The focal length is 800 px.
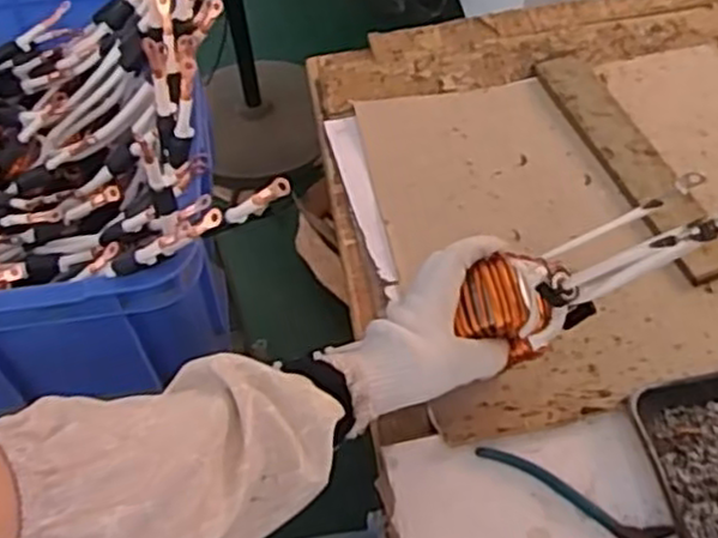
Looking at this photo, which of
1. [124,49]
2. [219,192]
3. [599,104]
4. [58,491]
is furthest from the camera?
[219,192]

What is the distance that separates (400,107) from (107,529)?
1.962 ft

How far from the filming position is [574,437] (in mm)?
608

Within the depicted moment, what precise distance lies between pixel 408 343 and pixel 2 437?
0.285m

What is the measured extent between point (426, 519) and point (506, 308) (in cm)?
16.3

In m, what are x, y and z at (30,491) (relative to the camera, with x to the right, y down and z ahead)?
(-0.143, 0.097, 0.343)

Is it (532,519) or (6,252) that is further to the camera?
(6,252)

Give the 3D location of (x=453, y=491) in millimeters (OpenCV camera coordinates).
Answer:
(69, 164, 588)

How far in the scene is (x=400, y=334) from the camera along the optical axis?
1.872 ft

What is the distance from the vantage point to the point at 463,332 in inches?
22.88

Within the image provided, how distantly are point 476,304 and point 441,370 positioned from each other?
6.1 cm

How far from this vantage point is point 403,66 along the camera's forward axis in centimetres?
89.5

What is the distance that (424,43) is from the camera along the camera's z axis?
2.996ft

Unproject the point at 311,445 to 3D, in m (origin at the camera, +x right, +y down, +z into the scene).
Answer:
(-0.030, 0.108, 0.488)

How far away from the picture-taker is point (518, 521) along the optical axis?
1.888ft

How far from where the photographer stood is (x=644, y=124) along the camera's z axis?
84.3 cm

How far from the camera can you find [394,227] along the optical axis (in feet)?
2.527

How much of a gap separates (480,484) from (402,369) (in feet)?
0.369

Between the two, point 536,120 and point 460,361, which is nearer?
point 460,361

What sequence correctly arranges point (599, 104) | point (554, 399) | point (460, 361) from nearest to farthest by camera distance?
point (460, 361), point (554, 399), point (599, 104)

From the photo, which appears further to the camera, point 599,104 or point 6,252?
point 599,104

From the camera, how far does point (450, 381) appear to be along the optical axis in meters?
0.563

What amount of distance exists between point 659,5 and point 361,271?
48.8cm
